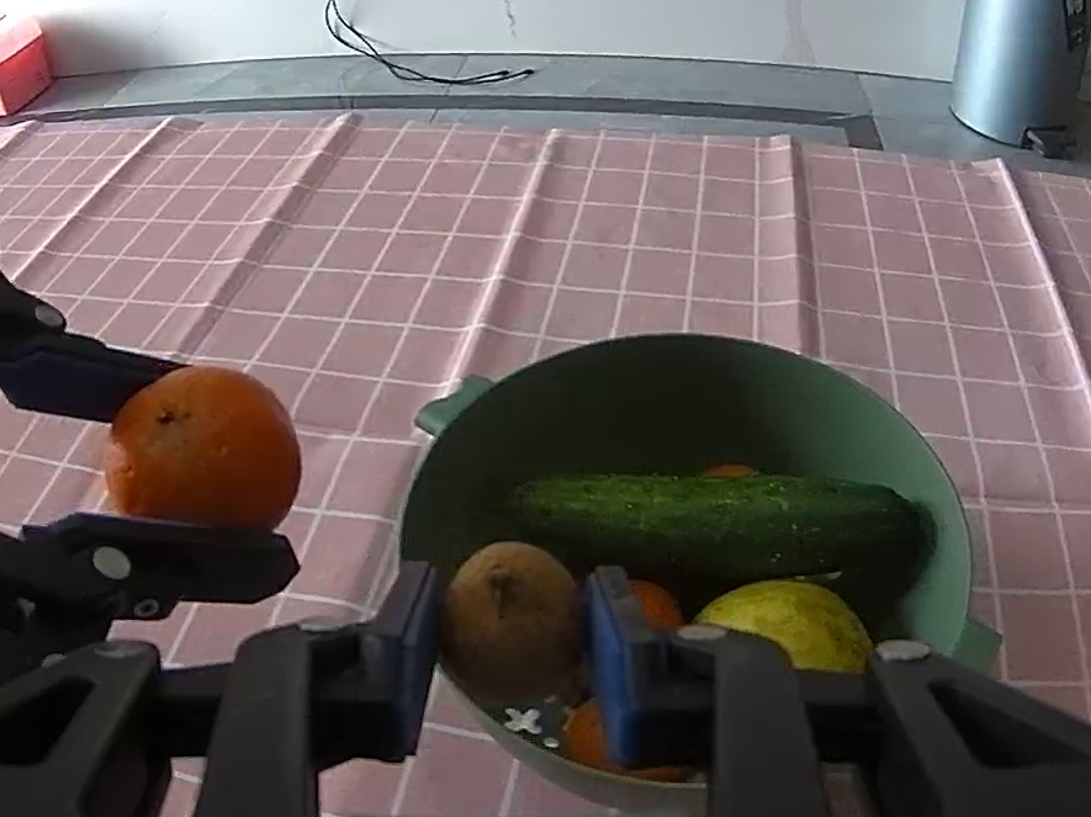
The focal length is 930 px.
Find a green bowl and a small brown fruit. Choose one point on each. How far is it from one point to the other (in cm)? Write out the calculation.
Green bowl: pixel (949, 514), depth ≈ 29.3 cm
Small brown fruit: pixel (512, 615), depth ≈ 13.2 cm
Gap in the image plane ≈ 15.2 cm
Depth gap = 29.3 − 13.2 = 16.1 cm
Total distance = √(gap in the image plane² + depth gap²) = √(15.2² + 16.1²) = 22.1 cm
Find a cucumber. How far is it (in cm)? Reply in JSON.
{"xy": [715, 526], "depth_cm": 31.6}
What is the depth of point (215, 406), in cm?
17.9
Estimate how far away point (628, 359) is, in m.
0.371
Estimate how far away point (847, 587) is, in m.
0.322
